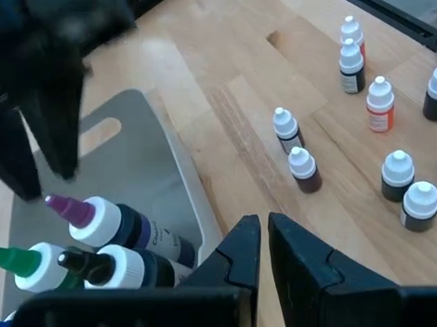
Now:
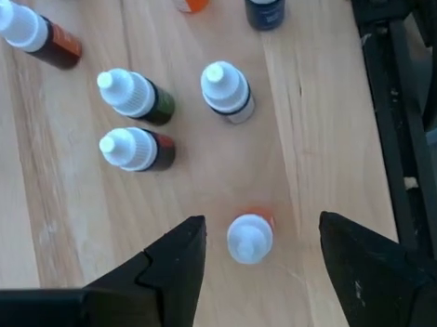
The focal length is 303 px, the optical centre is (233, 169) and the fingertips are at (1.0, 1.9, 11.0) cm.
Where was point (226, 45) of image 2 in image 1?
[422, 137]
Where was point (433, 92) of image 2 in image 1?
out of view
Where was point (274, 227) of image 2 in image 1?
out of view
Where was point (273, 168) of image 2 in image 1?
out of view
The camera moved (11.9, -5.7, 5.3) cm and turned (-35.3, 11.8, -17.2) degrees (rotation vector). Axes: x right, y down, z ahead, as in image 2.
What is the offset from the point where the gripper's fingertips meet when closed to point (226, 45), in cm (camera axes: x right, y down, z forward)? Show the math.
Same point in image 1: (422, 137)
Lens distortion: small
Without the rotation = (422, 137) rotated by (35.3, -11.8, 17.2) degrees = (405, -11)
Disparity in x = 405 - 226 = 179 px
Pixels from centre = 405 - 233 = 172 px
Depth = (focal length × move right - pixels from centre × move ahead) / disparity = (303 × 11.9 - 172 × 5.3) / 179 = (3605.7 - 911.6) / 179 = 2694.1 / 179 = 15.1 cm
Right of the camera = (x - centre x) × depth / focal length = (226 - 233) × 15.1 / 303 = -0.3 cm
Down from the camera = (y - centre y) × depth / focal length = (45 - 169) × 15.1 / 303 = -6.2 cm
Offset = (right, down, depth) - fingertips = (-0.3, -6.2, 15.1) - (1.0, 1.9, 11.0) = (-1.3, -8.1, 4.1) cm
Would the fingertips close on that exact spot? no
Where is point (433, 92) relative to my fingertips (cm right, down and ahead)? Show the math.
Same point in image 1: out of view, so can't triangulate
Estimated depth ≈ 12.5 cm
Right of the camera ≈ 8.4 cm
Down from the camera ≈ -3.2 cm
Offset = (right, down, depth) - fingertips = (8.4, -3.2, 12.5) - (1.0, 1.9, 11.0) = (7.4, -5.1, 1.5) cm
Would the fingertips close on that exact spot? no
